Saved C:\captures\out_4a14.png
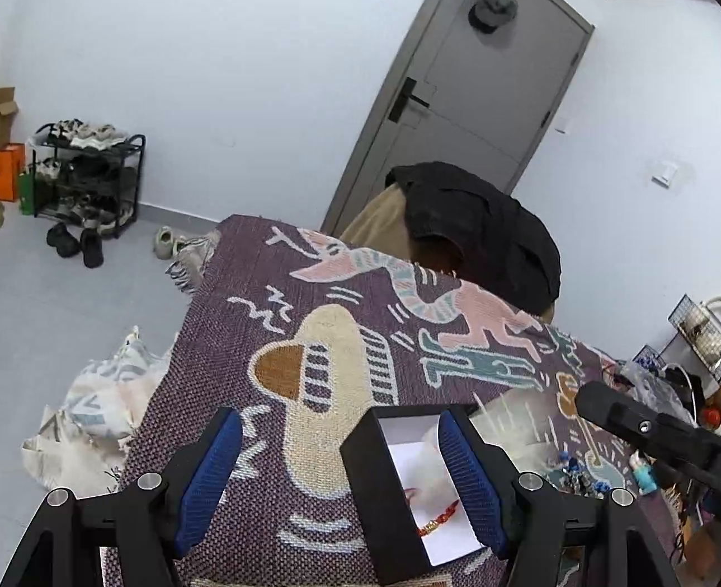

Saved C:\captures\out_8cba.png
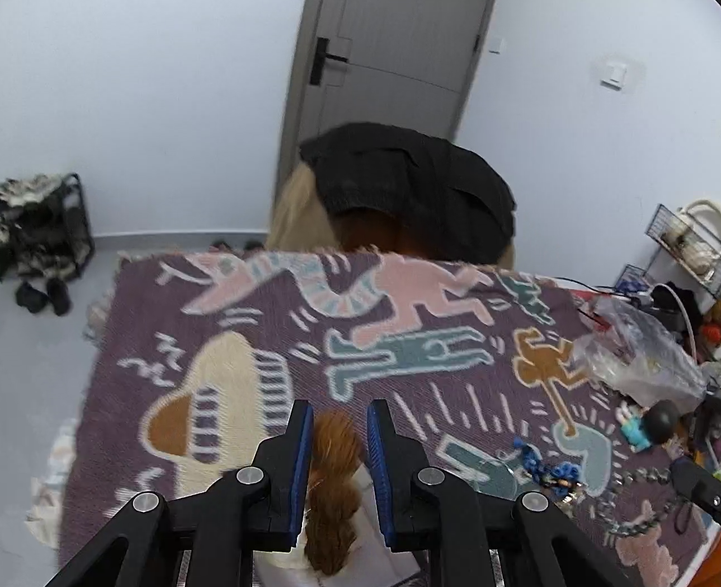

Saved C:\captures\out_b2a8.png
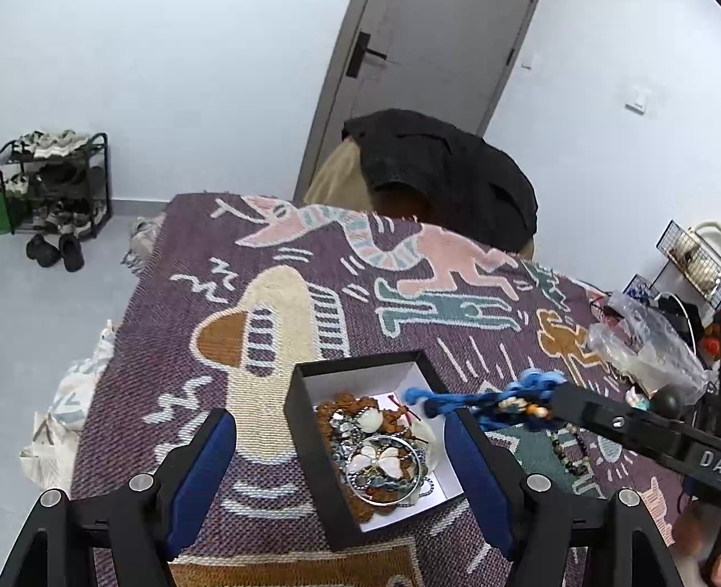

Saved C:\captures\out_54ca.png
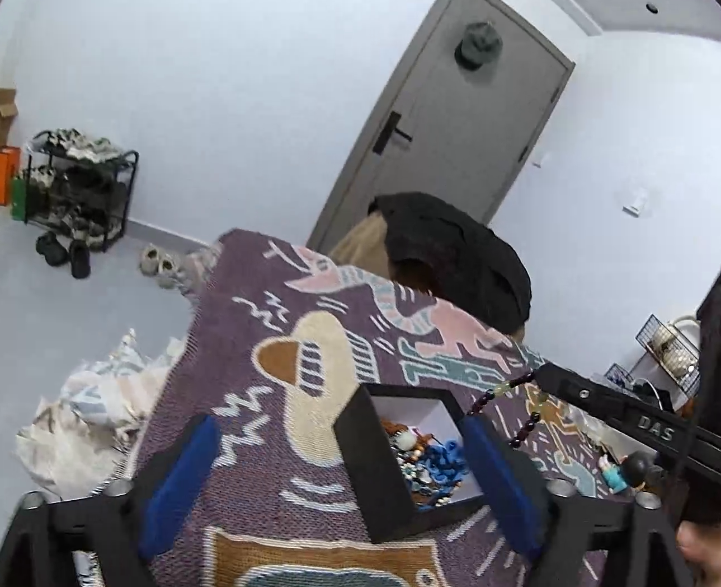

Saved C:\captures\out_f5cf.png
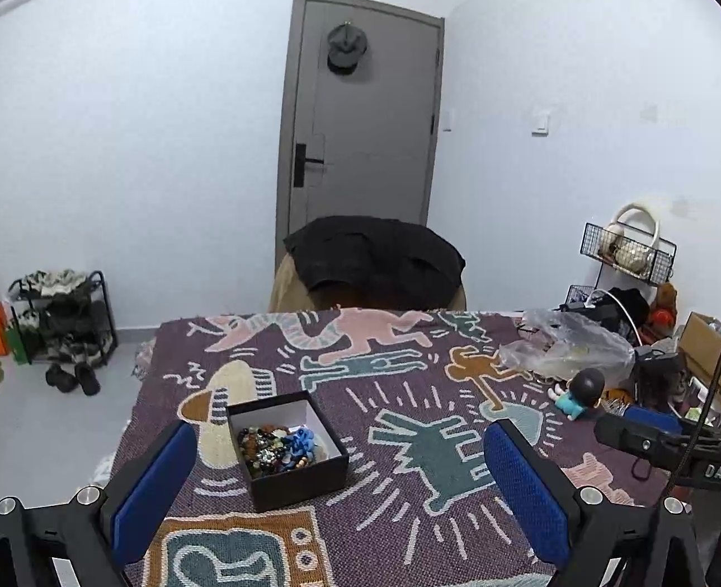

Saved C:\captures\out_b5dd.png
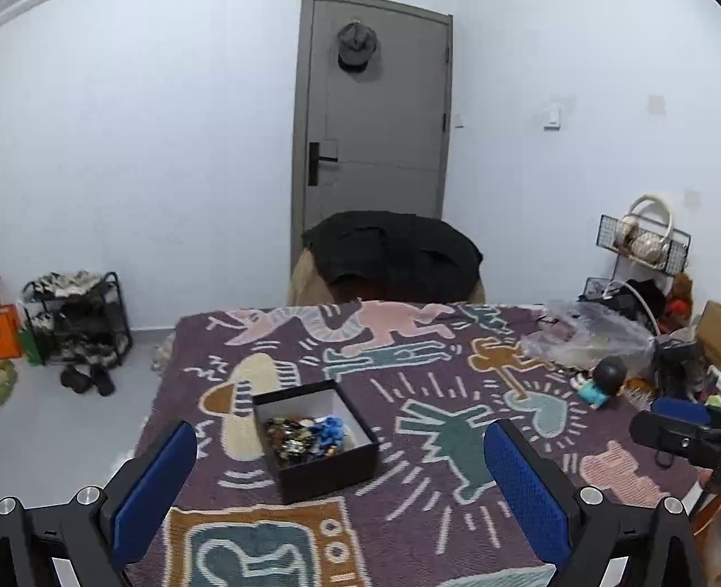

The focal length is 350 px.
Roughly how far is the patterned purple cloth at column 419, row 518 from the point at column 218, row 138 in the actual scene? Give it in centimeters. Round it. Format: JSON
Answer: {"result_cm": 178}
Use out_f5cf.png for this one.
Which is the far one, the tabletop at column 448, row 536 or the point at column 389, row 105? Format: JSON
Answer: {"result": "point at column 389, row 105"}
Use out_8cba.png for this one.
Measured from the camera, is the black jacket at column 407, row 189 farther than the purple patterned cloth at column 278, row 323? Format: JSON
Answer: {"result": true}
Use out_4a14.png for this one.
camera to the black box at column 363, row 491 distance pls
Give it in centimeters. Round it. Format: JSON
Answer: {"result_cm": 20}
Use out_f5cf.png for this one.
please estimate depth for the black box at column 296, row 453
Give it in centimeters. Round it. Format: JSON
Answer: {"result_cm": 32}
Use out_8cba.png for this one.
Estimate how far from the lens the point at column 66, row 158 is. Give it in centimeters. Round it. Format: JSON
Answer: {"result_cm": 111}
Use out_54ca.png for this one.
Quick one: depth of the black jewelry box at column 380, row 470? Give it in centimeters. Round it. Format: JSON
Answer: {"result_cm": 22}
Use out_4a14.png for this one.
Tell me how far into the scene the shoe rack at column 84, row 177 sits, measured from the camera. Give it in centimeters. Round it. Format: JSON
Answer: {"result_cm": 118}
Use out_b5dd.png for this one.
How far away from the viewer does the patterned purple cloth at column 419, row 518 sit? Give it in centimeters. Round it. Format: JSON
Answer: {"result_cm": 28}
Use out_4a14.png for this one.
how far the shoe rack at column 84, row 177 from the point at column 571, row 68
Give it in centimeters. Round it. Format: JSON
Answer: {"result_cm": 255}
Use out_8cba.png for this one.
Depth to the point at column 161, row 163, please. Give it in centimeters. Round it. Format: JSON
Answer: {"result_cm": 134}
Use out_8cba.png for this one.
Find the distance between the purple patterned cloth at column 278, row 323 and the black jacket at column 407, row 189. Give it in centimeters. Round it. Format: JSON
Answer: {"result_cm": 41}
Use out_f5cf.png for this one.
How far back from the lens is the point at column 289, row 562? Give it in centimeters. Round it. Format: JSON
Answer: {"result_cm": 24}
